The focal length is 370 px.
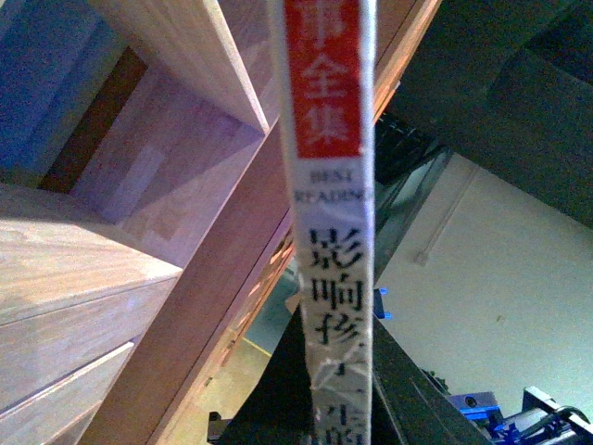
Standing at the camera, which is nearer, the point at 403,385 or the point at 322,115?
the point at 322,115

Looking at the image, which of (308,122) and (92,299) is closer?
(308,122)

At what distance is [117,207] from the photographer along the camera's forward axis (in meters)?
0.744

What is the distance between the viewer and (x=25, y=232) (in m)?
0.470

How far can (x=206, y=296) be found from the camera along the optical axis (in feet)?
2.611

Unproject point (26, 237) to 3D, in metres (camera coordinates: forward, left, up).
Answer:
(0.456, 0.336, -0.013)

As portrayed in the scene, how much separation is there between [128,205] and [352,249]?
77.6cm

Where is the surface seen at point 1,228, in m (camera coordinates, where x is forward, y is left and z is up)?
(0.442, 0.356, -0.001)

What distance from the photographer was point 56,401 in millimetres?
520

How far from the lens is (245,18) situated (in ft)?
2.417

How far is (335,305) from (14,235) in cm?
52.5

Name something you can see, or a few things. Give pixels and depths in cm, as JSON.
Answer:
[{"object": "paperback", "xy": [329, 233], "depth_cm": 4.8}]

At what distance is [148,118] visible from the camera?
0.749m

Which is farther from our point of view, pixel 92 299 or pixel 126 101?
pixel 126 101

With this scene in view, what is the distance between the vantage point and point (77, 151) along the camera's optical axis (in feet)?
2.505

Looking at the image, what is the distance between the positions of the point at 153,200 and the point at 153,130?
14.4cm

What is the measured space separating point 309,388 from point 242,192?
29.23 inches

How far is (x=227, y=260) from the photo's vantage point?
796 millimetres
